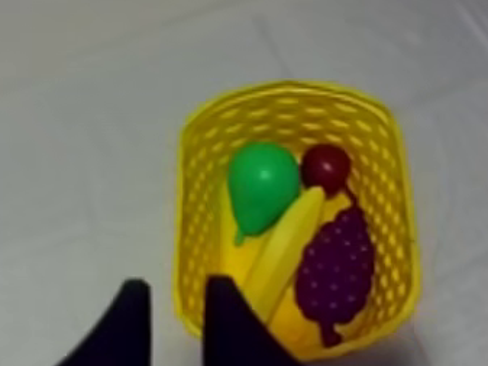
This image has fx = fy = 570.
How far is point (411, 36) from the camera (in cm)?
57.5
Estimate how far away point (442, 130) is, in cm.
52.3
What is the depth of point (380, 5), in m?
0.599
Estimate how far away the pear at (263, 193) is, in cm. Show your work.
Physical span ≈ 7.7 cm
Edge pixels: (263, 142), (263, 232)
Span in the image = 232 - 142 = 90 px
Depth = focal length × physical span / span in the image = 570 × 7.7 / 90 = 48.8 cm
